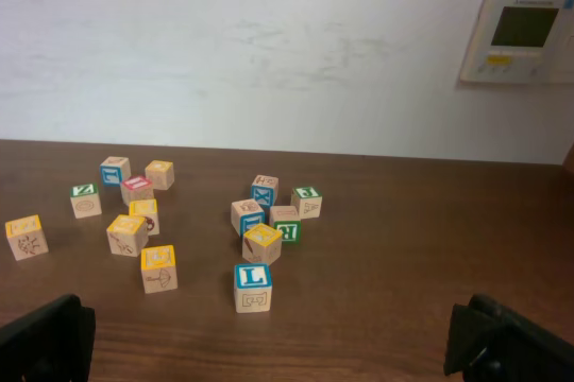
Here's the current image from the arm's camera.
how far from the blue-faced cube seen at (x=248, y=215) are the gripper tips right now
Report lengths in cm. approximately 30.6 cm
